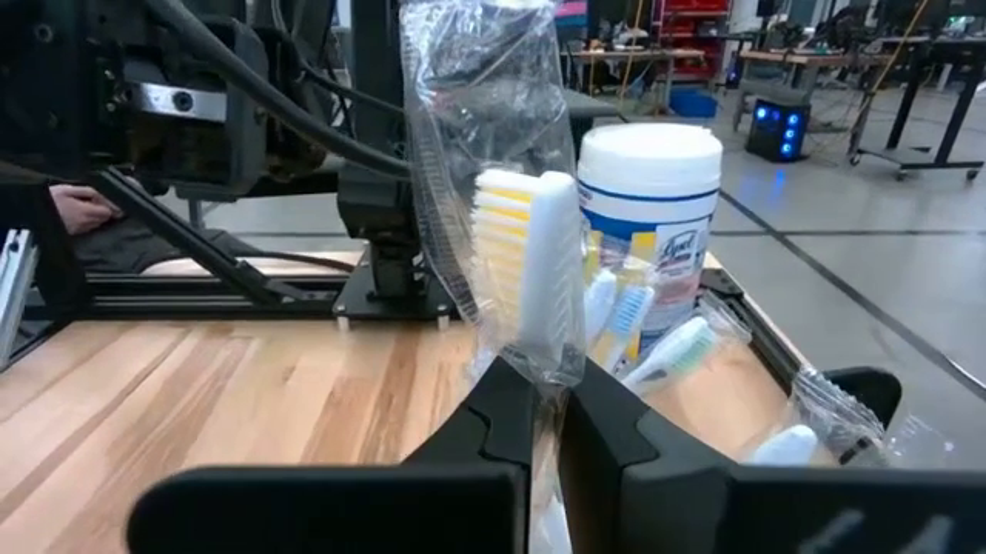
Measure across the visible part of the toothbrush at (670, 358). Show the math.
Real span ≈ 1.8 cm
Edges: (657, 343), (683, 373)
Span in pixels = √((683 − 657)² + (373 − 343)²) = 40 px
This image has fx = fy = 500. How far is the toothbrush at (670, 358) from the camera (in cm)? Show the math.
Distance = focal length × real span / span in pixels = 500 × 1.8 / 40 = 22.5 cm
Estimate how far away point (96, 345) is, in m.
0.51
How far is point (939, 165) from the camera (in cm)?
397.0
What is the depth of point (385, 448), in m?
0.38
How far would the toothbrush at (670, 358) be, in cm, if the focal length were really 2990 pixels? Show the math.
Distance = focal length × real span / span in pixels = 2990 × 1.8 / 40 = 134.6 cm
